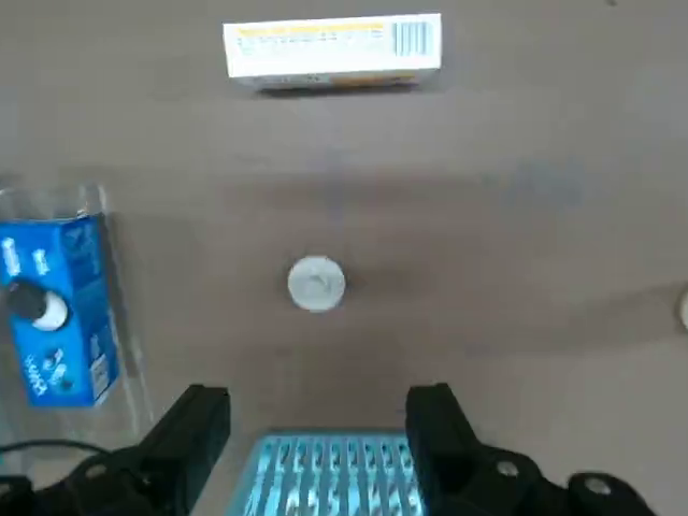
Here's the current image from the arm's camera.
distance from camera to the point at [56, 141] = 41 centimeters
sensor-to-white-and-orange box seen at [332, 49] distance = 30 centimeters
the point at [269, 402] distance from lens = 49 centimeters
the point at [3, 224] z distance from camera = 35 centimeters
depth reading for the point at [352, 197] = 42 centimeters
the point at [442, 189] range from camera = 42 centimeters
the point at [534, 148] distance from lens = 41 centimeters
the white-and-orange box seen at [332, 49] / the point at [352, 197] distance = 15 centimeters
